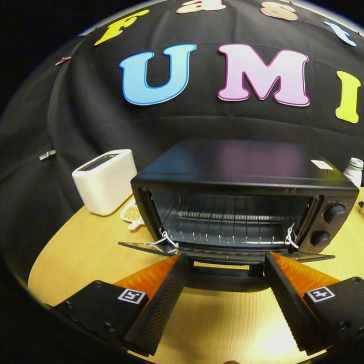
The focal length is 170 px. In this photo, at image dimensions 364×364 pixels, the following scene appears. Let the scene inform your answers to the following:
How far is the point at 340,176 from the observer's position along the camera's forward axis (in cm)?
15.9

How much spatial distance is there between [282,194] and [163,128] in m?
0.568

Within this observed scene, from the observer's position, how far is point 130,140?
0.683 meters

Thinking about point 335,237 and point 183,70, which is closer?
point 335,237

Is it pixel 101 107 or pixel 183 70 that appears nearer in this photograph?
pixel 183 70

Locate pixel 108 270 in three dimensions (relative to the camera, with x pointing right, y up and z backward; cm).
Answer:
(-17.3, -20.3, -27.8)

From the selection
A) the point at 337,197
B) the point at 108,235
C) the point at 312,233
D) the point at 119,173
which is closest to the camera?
the point at 337,197

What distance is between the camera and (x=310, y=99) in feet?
1.404

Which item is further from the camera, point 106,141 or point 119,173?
point 106,141

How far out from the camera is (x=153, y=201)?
0.255 meters

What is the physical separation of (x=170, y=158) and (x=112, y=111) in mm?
557

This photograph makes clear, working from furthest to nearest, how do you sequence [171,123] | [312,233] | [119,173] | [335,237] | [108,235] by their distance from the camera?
1. [171,123]
2. [119,173]
3. [108,235]
4. [335,237]
5. [312,233]

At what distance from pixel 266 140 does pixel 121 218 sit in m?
0.596

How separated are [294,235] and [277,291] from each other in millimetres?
184

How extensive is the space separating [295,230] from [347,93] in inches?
30.23

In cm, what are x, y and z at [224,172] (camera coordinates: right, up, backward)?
(5.3, 1.5, -20.6)

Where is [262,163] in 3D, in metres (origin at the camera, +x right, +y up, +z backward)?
(0.116, 0.033, -0.221)

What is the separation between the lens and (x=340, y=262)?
0.177 m

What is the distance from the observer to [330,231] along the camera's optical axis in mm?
176

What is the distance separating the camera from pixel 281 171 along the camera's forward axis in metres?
0.189

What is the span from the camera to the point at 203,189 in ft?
0.625

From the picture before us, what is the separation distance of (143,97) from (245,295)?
75.8cm

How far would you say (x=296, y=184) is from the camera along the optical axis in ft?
0.521
